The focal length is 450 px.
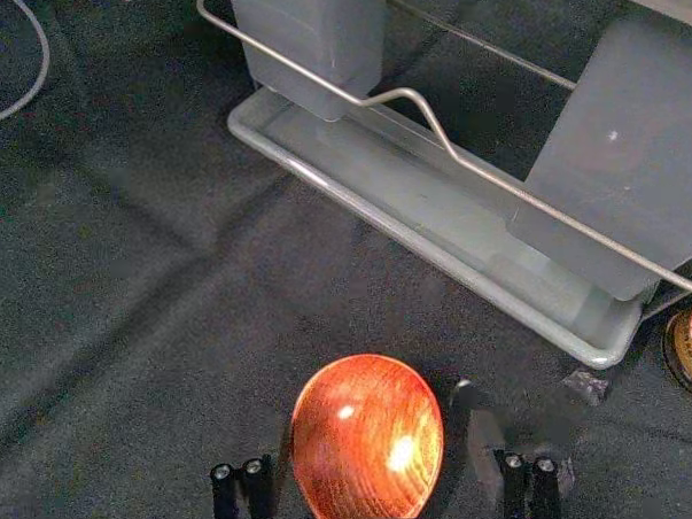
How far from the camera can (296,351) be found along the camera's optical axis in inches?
8.58

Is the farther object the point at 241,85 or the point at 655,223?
the point at 241,85

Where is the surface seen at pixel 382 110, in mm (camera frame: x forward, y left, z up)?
(260, -21, 86)

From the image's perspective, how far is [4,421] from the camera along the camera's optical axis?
0.680ft

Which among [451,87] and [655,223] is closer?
[655,223]

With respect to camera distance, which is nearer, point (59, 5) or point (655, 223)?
point (655, 223)

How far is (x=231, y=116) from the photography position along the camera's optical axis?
25.3 centimetres

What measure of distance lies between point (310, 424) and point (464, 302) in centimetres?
9.7

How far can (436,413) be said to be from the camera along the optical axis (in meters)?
0.17

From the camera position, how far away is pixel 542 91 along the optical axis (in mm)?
290

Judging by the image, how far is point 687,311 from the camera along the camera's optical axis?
7.89 inches

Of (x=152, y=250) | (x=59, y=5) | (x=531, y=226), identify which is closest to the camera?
(x=531, y=226)

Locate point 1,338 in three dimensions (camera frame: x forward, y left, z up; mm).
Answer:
(224, 172, -39)

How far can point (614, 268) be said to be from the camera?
0.17 m

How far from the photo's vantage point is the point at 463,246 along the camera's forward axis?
0.23 meters

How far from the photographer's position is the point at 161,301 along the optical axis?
9.04 inches

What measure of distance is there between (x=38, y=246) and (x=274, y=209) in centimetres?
12.9

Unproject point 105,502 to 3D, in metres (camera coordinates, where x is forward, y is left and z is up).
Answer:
(0.193, 0.104, -0.104)

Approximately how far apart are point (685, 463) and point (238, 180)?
25.6 centimetres

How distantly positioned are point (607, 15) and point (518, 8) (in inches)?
2.50

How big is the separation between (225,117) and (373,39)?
0.378 feet

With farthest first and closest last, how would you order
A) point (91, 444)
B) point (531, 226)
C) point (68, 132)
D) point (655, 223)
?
point (68, 132)
point (91, 444)
point (531, 226)
point (655, 223)

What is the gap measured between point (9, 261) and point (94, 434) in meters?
0.11
